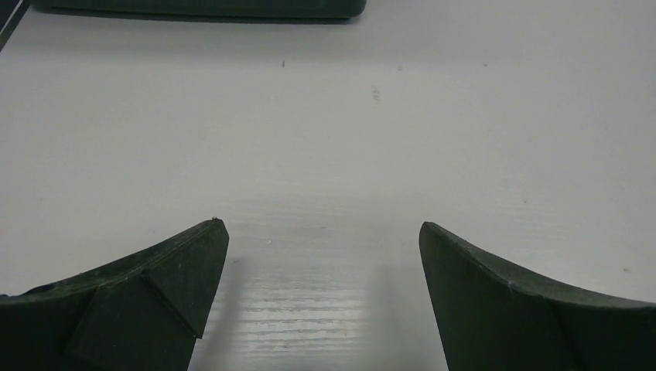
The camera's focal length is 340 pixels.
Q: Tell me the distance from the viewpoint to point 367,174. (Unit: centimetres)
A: 21.8
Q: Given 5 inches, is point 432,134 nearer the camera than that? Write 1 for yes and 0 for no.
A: 0
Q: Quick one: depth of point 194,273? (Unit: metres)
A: 0.116
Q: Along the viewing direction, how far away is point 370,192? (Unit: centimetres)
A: 21.2
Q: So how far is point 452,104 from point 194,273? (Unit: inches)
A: 8.5
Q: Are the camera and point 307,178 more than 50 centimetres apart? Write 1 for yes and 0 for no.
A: 0
